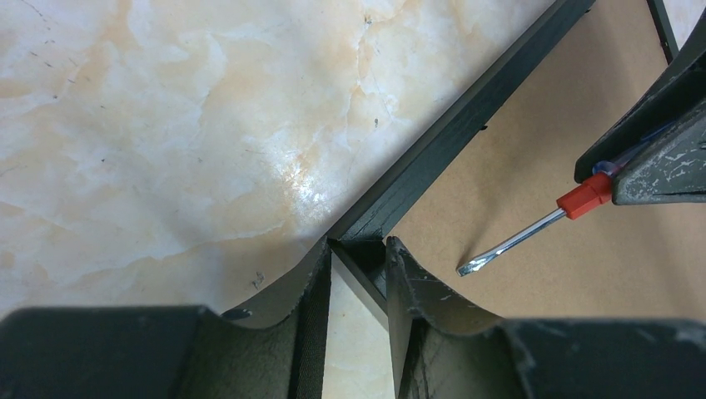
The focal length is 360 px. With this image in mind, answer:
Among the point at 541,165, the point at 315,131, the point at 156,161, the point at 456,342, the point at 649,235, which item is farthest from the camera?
the point at 649,235

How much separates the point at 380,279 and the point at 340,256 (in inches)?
0.77

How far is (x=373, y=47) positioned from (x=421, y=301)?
0.13m

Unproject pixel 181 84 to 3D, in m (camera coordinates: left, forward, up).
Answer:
(0.063, 0.127, 0.041)

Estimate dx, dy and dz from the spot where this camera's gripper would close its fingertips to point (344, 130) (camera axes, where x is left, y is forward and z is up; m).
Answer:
(0.007, 0.010, 0.050)

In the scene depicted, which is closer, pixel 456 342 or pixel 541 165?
pixel 456 342

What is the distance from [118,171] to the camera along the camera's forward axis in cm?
11.7

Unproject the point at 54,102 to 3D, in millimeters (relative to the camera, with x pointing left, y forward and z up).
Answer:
(93, 109, 30)

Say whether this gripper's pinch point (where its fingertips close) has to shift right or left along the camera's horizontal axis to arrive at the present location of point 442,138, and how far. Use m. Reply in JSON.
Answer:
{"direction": "right", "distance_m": 0.041}

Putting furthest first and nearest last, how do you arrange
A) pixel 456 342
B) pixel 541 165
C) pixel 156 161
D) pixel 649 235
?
pixel 649 235 > pixel 541 165 > pixel 156 161 > pixel 456 342

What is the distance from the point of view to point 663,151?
0.473 feet

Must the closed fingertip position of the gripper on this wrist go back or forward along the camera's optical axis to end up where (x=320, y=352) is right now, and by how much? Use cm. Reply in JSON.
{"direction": "back", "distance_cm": 4.6}

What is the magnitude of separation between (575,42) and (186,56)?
24.7 centimetres

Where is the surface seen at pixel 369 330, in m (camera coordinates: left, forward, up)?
(-0.005, 0.164, -0.060)

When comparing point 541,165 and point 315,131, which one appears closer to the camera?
point 315,131

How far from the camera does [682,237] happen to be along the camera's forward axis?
0.31 metres

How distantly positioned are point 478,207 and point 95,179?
169 mm

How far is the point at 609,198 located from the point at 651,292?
0.19 meters

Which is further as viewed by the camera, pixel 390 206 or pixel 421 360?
pixel 390 206

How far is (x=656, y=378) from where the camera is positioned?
0.03 metres

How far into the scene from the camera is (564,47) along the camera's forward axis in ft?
0.78

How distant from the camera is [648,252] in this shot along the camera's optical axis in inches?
11.10

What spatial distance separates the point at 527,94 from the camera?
0.22 m

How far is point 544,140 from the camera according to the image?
22.4cm

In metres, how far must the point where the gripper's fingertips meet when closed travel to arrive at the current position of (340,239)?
0.008

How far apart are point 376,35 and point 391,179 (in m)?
0.07

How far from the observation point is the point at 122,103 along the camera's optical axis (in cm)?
11.8
